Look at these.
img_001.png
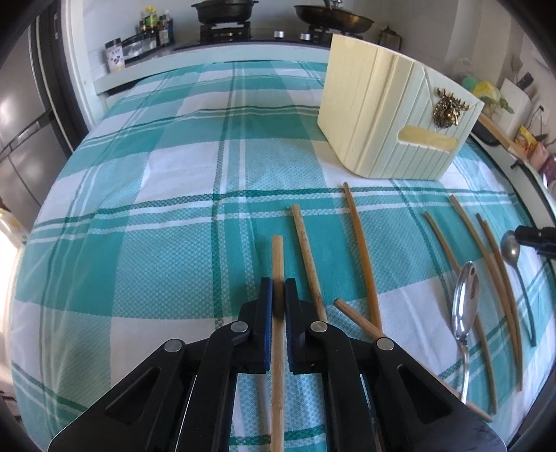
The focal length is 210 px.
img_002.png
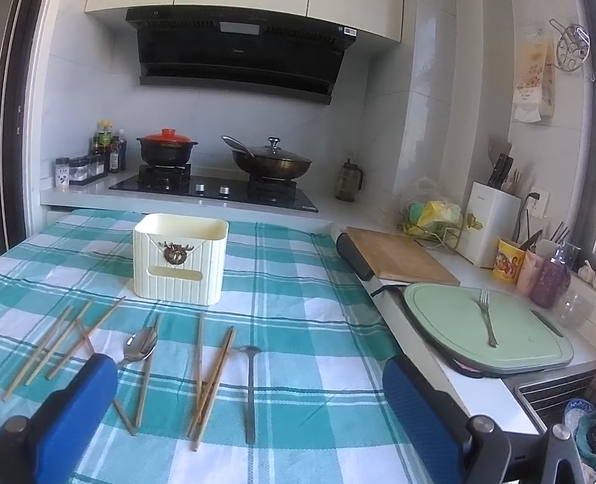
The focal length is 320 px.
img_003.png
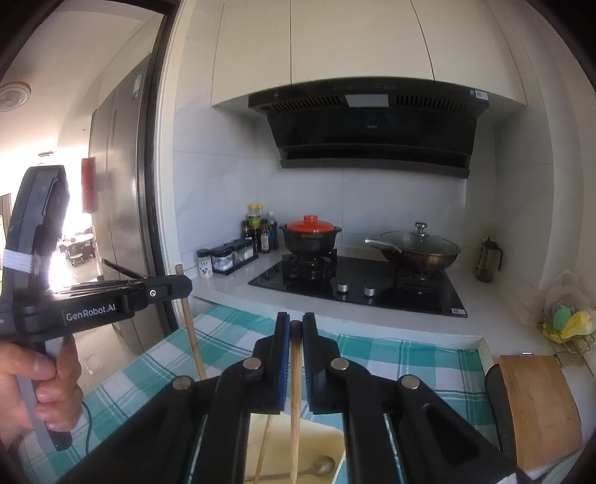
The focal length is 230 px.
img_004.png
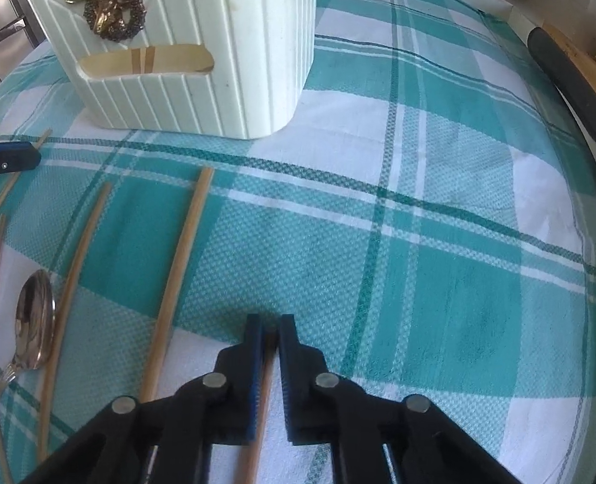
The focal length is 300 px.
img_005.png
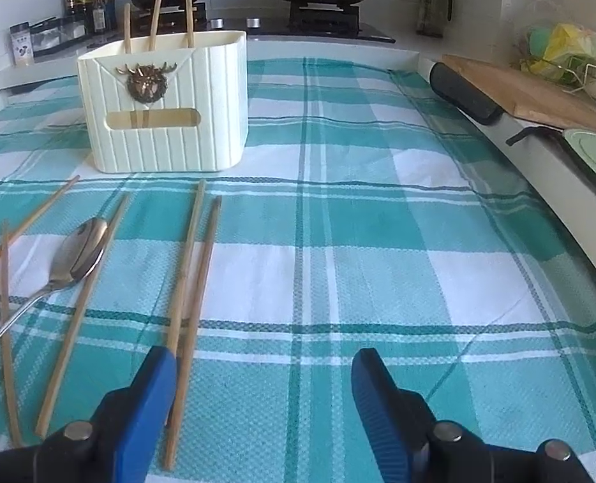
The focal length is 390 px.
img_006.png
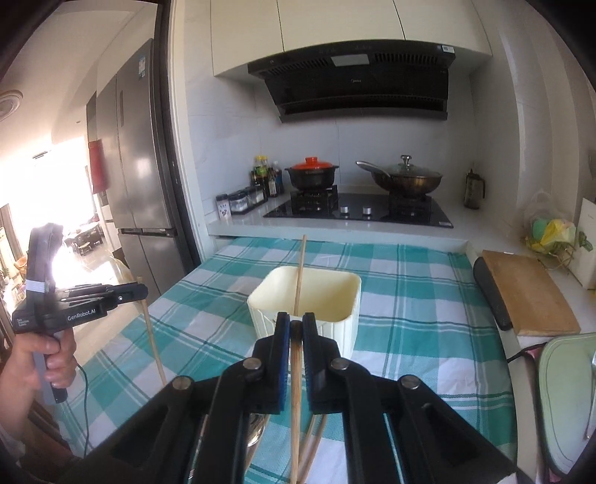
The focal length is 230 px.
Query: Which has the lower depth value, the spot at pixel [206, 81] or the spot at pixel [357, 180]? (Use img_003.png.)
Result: The closer one is the spot at pixel [206, 81].
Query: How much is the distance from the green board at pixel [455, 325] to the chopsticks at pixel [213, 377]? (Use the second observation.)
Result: About 39.0 centimeters apart.
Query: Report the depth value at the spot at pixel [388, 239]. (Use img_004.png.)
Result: It's about 14.3 centimeters away.
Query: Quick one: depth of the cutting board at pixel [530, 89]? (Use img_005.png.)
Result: It's roughly 48.0 centimeters from the lens.
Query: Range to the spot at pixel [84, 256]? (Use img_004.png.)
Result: Maybe 13.0 centimeters.
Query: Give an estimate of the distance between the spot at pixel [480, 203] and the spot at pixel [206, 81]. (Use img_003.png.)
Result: About 134.4 centimeters, straight-line.
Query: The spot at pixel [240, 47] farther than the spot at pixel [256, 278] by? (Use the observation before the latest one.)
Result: Approximately 8.8 centimeters.
